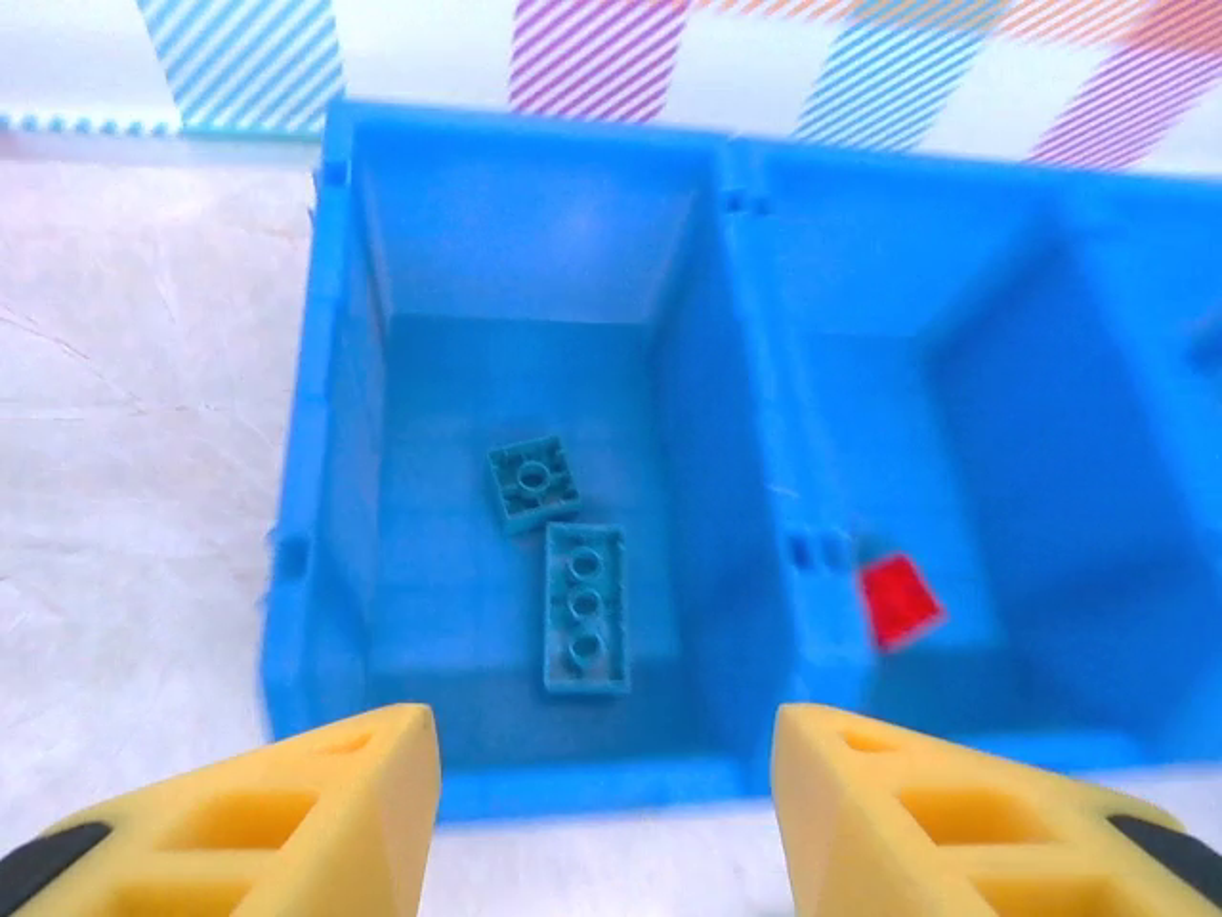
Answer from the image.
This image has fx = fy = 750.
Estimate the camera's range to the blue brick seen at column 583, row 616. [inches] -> 11.6
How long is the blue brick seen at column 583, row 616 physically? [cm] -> 6.5
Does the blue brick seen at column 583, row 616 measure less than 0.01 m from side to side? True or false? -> False
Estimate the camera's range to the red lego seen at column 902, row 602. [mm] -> 316
